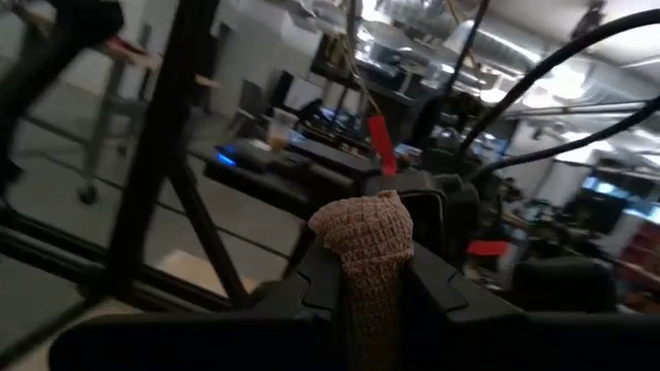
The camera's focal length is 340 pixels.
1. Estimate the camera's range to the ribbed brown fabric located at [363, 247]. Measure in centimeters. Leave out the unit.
8.3
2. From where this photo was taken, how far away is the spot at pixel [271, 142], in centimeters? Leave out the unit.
133.3
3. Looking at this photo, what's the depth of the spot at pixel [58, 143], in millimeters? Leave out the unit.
2643
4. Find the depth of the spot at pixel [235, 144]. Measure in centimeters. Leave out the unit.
104.3
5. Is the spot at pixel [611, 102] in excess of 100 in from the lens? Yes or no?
Yes.
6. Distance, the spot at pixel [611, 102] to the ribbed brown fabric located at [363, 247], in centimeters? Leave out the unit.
524.5
